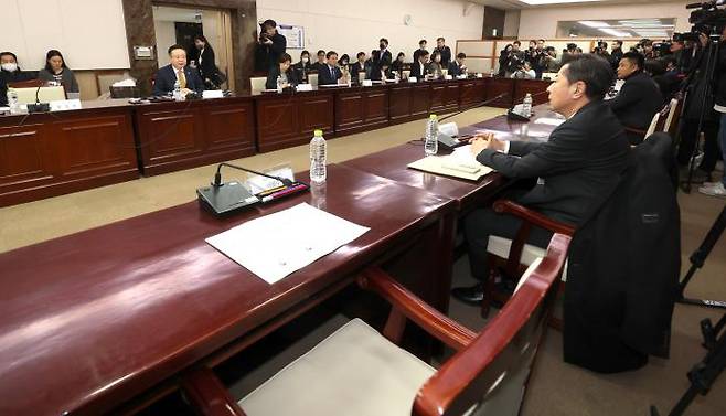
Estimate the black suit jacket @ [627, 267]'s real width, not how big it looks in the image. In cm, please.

approximately 40.7 centimetres

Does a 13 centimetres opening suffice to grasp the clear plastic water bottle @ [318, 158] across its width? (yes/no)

yes

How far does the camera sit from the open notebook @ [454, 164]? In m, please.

approximately 2.382 metres

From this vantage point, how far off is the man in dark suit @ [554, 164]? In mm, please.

approximately 2159 millimetres

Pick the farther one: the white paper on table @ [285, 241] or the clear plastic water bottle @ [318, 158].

the clear plastic water bottle

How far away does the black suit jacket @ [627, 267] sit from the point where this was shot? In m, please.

approximately 1.809 metres

